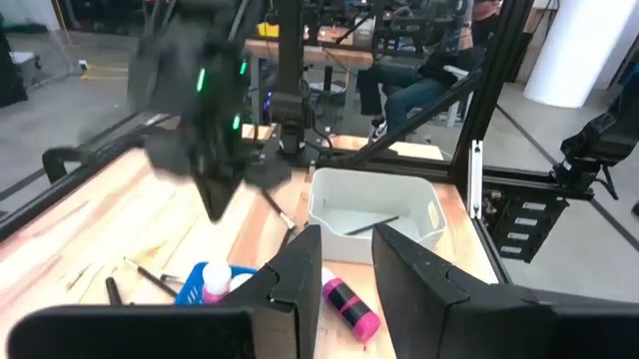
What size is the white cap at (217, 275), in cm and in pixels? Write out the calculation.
Actual span ≈ 3.2 cm
Opposite edges: (217, 261), (217, 294)
Span in pixels = 294 − 261 = 33 px
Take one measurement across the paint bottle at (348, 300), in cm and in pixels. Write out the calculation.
Actual span ≈ 2.9 cm
Opposite edges: (338, 311), (355, 294)
Span in pixels = √((355 − 338)² + (311 − 294)²) = 24 px
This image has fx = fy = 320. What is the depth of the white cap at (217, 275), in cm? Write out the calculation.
Depth = focal length × actual span ÷ span in pixels = 320 × 3.2 ÷ 33 = 31.0 cm
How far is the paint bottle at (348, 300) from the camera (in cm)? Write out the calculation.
Depth = focal length × actual span ÷ span in pixels = 320 × 2.9 ÷ 24 = 38.7 cm
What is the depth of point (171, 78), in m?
0.27
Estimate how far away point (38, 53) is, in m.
4.04
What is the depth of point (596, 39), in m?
3.52
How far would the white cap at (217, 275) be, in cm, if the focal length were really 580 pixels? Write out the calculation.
Depth = focal length × actual span ÷ span in pixels = 580 × 3.2 ÷ 33 = 56.2 cm
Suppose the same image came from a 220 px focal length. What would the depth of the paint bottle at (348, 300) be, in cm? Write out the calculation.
Depth = focal length × actual span ÷ span in pixels = 220 × 2.9 ÷ 24 = 26.6 cm
